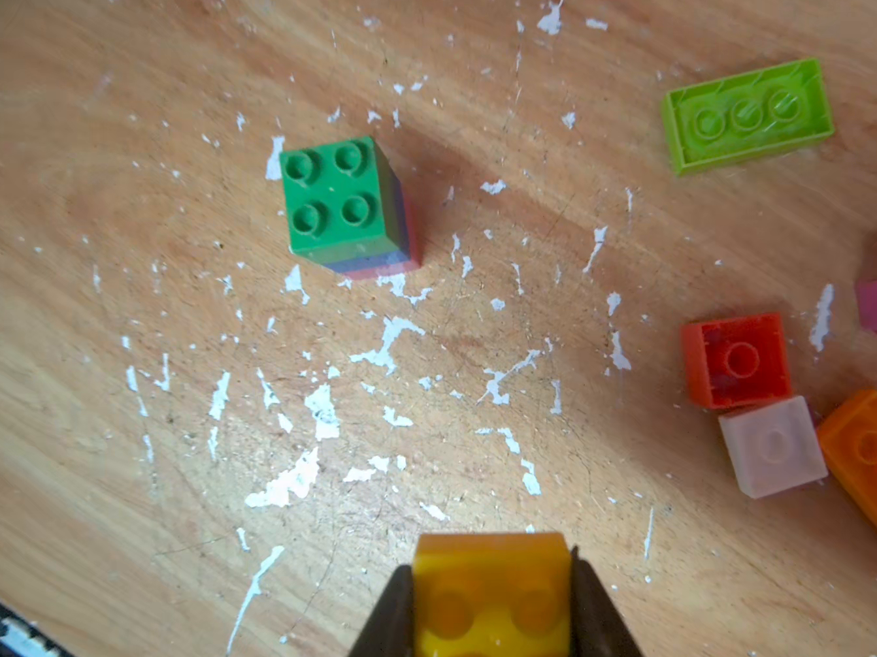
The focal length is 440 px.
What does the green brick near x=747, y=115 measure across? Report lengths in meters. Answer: 0.035 m.
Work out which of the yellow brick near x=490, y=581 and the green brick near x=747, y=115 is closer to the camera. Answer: The yellow brick.
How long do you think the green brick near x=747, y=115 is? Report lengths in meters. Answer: 0.069 m.
